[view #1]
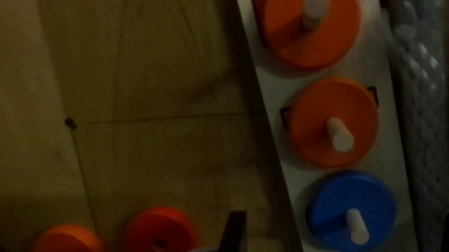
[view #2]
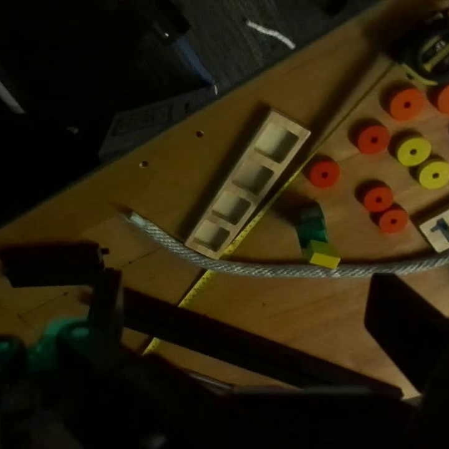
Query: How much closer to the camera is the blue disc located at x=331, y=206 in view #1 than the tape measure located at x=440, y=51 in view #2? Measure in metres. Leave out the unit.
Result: 0.291
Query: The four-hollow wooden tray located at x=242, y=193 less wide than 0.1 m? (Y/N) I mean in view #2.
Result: Y.
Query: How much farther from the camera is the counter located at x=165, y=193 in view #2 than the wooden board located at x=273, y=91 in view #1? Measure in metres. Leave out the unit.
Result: 0.461
